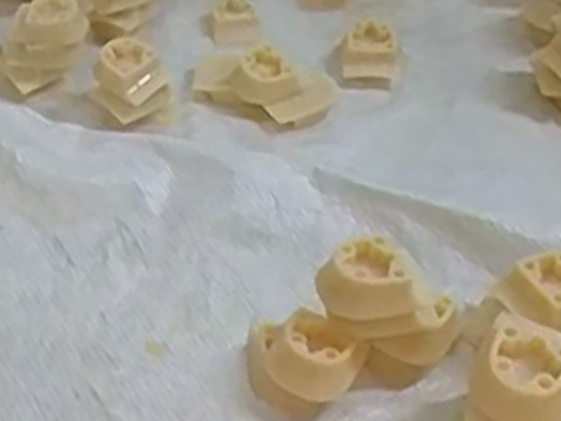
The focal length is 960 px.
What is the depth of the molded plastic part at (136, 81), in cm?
57.6
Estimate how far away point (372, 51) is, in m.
0.597
